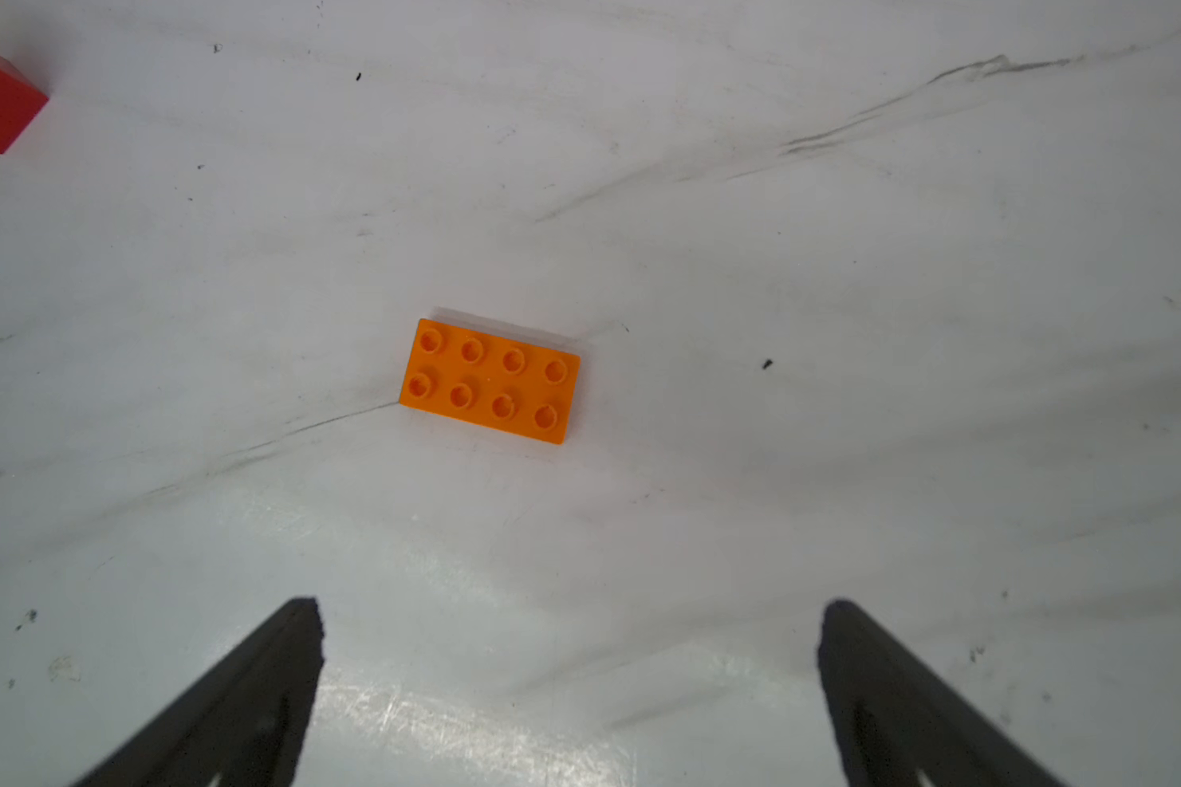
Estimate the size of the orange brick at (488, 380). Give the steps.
Real size: about 6.3 cm
Edge pixels: (409, 361), (572, 401)
Size in pixels = sqrt((572 - 409)^2 + (401 - 361)^2) = 168 px
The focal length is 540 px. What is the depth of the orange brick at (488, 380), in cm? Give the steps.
Depth = focal length * real size / size in pixels = 540 * 6.3 / 168 = 20.2 cm
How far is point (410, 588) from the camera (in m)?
0.20
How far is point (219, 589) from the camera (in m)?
0.20
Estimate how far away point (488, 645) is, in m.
0.20
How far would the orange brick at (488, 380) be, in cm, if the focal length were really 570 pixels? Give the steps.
Depth = focal length * real size / size in pixels = 570 * 6.3 / 168 = 21.4 cm
